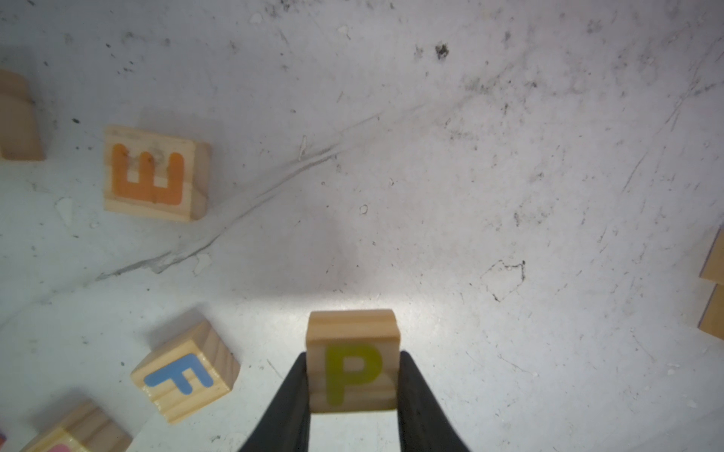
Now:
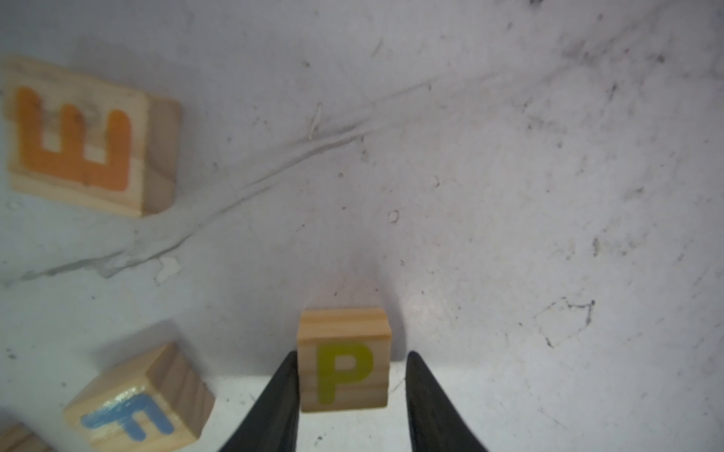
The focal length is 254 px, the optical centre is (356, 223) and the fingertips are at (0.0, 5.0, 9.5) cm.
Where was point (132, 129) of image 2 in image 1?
[184, 163]
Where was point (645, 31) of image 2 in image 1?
[519, 68]
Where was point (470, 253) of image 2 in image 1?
[423, 231]
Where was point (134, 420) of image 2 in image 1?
[184, 376]
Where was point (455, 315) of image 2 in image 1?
[419, 281]
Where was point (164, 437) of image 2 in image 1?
[206, 389]
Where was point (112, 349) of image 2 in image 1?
[161, 330]
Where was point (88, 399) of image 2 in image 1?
[149, 363]
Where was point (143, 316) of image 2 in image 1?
[184, 301]
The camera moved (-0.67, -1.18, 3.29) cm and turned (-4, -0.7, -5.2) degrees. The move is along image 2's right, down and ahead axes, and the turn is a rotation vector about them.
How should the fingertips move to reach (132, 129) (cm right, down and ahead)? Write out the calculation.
Match in image 1: (184, 163)
Lens distortion: small
Without the rotation = (184, 163) rotated by (4, 0.7, 5.2) degrees = (192, 129)
Disparity in x = 192 - 132 = 60 px
Pixels from centre = 192 - 356 = -164 px
Depth = (focal length * move right - pixels from centre * move ahead) / disparity = (254 * (-0.67) - (-164) * 3.29) / 60 = (-170.18 - (-539.56)) / 60 = 369.38 / 60 = 6.2 cm
Right of the camera ≈ -5.4 cm
Down from the camera ≈ -2.1 cm
From the fingertips = (right, down, depth) - fingertips = (-5.4, -2.1, 6.2) - (0.0, 5.0, 9.5) = (-5.4, -7.1, -3.3) cm
Would the fingertips close on that exact spot? no
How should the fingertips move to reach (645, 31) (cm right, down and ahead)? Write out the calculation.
Match in image 1: (519, 68)
Lens distortion: small
Without the rotation = (519, 68) rotated by (4, 0.7, 5.2) degrees = (546, 58)
Disparity in x = 546 - 645 = -99 px
Pixels from centre = 546 - 356 = 190 px
Depth = (focal length * move right - pixels from centre * move ahead) / disparity = (254 * (-0.67) - 190 * 3.29) / (-99) = (-170.18 - 625.1) / (-99) = -795.28 / (-99) = 8.0 cm
Right of the camera ≈ 9.2 cm
Down from the camera ≈ -5.7 cm
From the fingertips = (right, down, depth) - fingertips = (9.2, -5.7, 8.0) - (0.0, 5.0, 9.5) = (9.2, -10.7, -1.5) cm
Would the fingertips close on that exact spot? no
